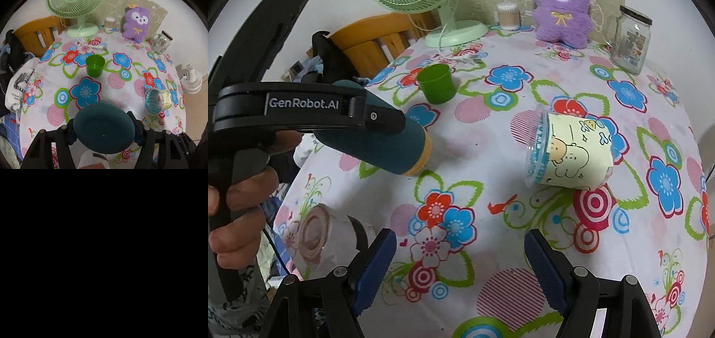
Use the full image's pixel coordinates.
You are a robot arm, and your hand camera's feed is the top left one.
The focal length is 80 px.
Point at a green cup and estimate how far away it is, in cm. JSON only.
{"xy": [95, 65], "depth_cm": 23.3}
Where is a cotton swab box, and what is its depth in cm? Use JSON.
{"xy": [109, 23], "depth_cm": 31.2}
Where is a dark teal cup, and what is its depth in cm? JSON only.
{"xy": [104, 127], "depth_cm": 6.5}
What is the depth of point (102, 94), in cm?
21.3
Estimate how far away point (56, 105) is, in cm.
18.3
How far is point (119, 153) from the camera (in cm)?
16.0
